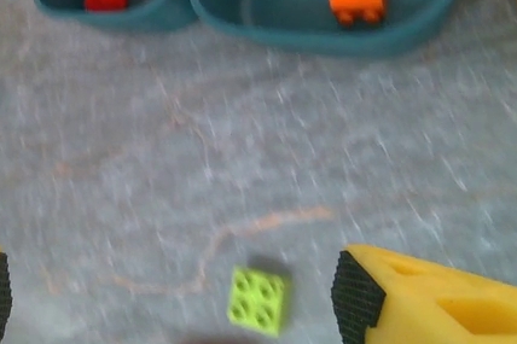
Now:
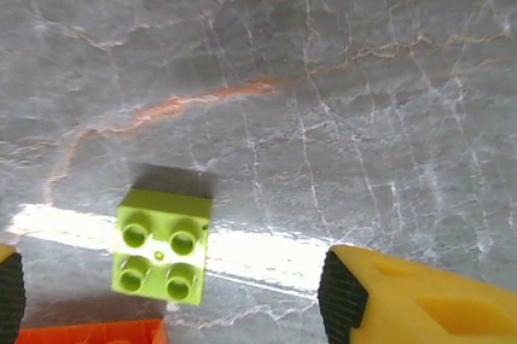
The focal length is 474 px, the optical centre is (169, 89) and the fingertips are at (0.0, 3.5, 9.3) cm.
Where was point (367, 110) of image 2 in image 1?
[382, 231]
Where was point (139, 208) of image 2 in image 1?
[246, 272]
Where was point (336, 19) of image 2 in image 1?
[362, 178]
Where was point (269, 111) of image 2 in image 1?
[325, 228]
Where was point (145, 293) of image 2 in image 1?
[245, 323]
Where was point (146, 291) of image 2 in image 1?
[246, 321]
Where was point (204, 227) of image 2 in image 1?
[279, 285]
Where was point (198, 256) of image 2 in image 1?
[275, 302]
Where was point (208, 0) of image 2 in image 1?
[293, 165]
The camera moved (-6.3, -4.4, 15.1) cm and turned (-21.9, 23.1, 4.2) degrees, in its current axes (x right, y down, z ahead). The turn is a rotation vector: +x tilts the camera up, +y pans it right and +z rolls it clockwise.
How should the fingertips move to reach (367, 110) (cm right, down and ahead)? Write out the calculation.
Same point in image 1: (382, 231)
Lens distortion: small
Corrected for the turn = (382, 231) rotated by (21.9, -23.1, -4.2) degrees = (175, 32)
Parallax in x = 175 - 367 = -192 px
Pixels from centre = 175 - 169 = 6 px
Depth = (focal length * move right - pixels from centre * move ahead) / parallax = (474 * (-6.3) - 6 * 15.1) / (-192) = (-2986.2 - 90.6) / (-192) = -3076.8 / (-192) = 16.0 cm
Right of the camera = (x - centre x) * depth / focal length = (367 - 169) * 16.0 / 474 = 6.7 cm
Down from the camera = (y - centre y) * depth / focal length = (110 - 89) * 16.0 / 474 = 0.7 cm
From the fingertips = (right, down, depth) - fingertips = (6.7, 0.7, 16.0) - (0.0, 3.5, 9.3) = (6.7, -2.8, 6.7) cm
Between the fingers? no
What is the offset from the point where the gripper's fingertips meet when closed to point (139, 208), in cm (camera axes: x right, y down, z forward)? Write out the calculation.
Same point in image 1: (246, 272)
Lens distortion: small
Corrected for the turn = (246, 272) rotated by (21.9, -23.1, -4.2) degrees = (57, 83)
Parallax in y = 83 - 208 = -125 px
Pixels from centre = 83 - 89 = -6 px
Depth = (focal length * move down - pixels from centre * move ahead) / parallax = (474 * (-4.4) - (-6) * 15.1) / (-125) = (-2085.6 - (-90.6)) / (-125) = -1995 / (-125) = 16.0 cm
Right of the camera = (x - centre x) * depth / focal length = (139 - 169) * 16.0 / 474 = -1.0 cm
Down from the camera = (y - centre y) * depth / focal length = (208 - 89) * 16.0 / 474 = 4.0 cm
From the fingertips = (right, down, depth) - fingertips = (-1.0, 4.0, 16.0) - (0.0, 3.5, 9.3) = (-1.0, 0.5, 6.7) cm
Between the fingers? no
